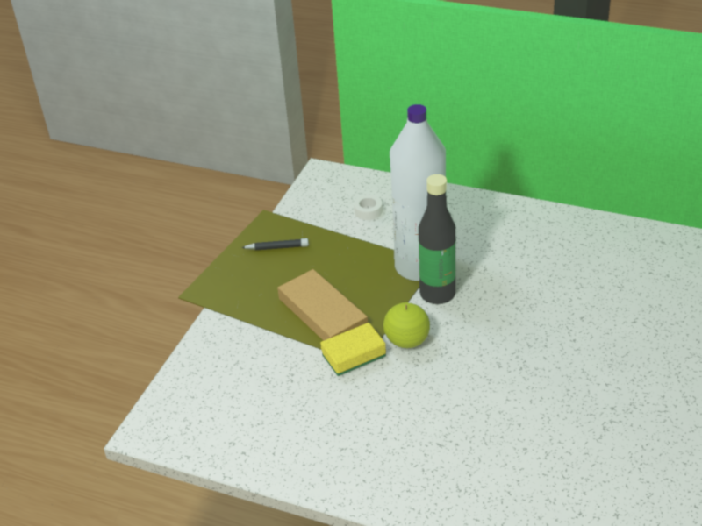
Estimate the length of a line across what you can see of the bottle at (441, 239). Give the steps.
True size ≈ 5.8 cm
Edges: (419, 239), (455, 239)
Apparent size = 455 − 419 = 36 px
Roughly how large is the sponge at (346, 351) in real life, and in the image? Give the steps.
True size ≈ 9.3 cm
Edges: (326, 360), (381, 337)
Apparent size = √((381 − 326)² + (360 − 337)²) = 60 px
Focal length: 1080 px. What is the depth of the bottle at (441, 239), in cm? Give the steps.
Distance = focal length × true size / apparent size = 1080 × 5.8 / 36 = 174.0 cm
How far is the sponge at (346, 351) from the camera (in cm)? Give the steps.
Distance = focal length × true size / apparent size = 1080 × 9.3 / 60 = 167.4 cm
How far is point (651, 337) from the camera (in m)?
1.693
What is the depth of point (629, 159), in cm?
206.7
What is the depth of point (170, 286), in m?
2.799
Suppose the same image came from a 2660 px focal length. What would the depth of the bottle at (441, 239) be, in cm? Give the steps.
Distance = focal length × true size / apparent size = 2660 × 5.8 / 36 = 428.6 cm
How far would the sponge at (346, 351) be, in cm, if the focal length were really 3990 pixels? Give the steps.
Distance = focal length × true size / apparent size = 3990 × 9.3 / 60 = 618.5 cm
